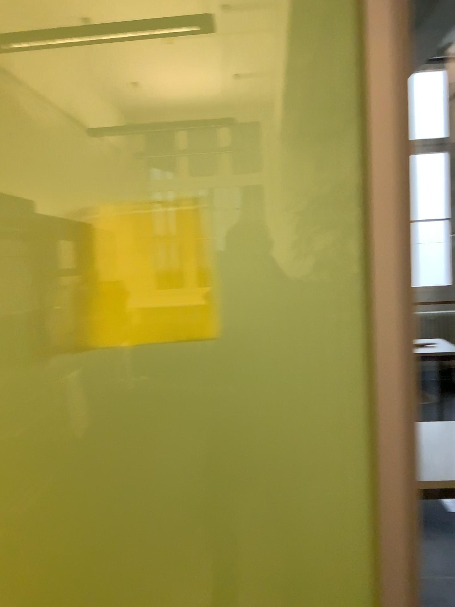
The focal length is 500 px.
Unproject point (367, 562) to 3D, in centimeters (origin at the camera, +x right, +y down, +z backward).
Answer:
(23, 43, -81)

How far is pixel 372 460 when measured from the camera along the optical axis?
792mm

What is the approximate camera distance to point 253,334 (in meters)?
0.80

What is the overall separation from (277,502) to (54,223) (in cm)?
58

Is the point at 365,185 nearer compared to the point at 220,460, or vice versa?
the point at 365,185

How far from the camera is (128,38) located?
0.77 meters

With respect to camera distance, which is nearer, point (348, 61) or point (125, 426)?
point (348, 61)

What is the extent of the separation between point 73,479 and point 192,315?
34 centimetres

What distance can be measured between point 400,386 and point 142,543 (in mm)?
495

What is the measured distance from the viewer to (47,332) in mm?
823

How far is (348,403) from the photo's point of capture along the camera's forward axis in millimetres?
785

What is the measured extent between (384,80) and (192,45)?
293mm

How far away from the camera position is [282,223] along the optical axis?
78cm

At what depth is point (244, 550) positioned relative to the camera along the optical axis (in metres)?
0.82

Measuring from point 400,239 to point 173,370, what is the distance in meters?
0.40

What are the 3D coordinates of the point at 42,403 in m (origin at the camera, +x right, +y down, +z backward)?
(-0.30, 0.18, -0.83)

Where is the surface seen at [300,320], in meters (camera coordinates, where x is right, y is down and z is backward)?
(0.12, 0.04, -0.79)

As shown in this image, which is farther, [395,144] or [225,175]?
[225,175]

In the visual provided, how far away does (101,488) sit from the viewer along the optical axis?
0.84 metres

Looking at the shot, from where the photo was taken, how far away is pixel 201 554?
833 millimetres

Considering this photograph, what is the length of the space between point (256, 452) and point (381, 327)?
28 centimetres
